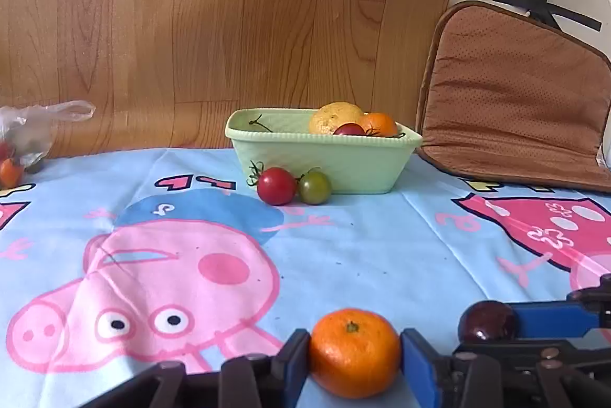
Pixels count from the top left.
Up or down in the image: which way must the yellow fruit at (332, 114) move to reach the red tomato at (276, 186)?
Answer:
down
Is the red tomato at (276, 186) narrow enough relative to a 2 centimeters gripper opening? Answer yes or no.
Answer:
no
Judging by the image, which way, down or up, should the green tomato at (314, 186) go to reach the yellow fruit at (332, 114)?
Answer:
up
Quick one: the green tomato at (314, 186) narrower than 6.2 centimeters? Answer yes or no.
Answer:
yes
